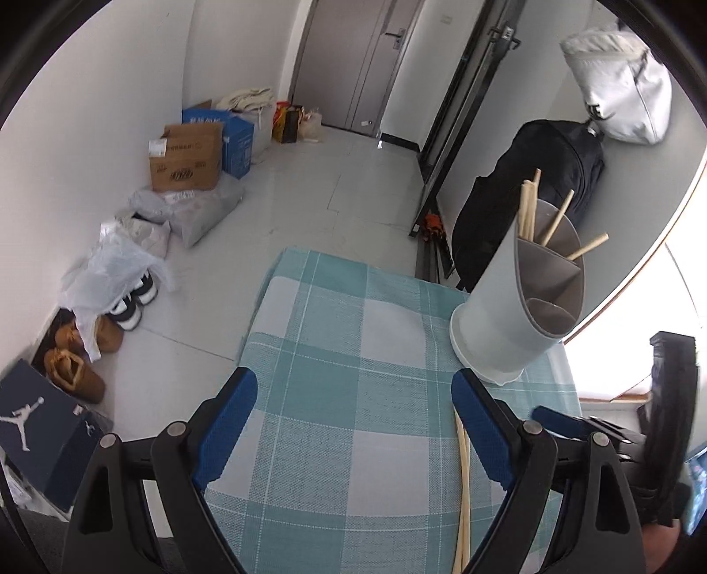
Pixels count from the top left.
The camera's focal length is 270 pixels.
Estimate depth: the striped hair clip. I can't tell, because I don't see any striped hair clip.
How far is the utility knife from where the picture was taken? No utility knife in view, so I can't say.
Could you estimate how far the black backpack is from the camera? From where the picture was taken, the black backpack is about 0.513m away.
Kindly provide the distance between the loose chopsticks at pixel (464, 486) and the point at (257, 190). The vector from the loose chopsticks at pixel (464, 486) to the point at (257, 190) has a length of 1.267m.
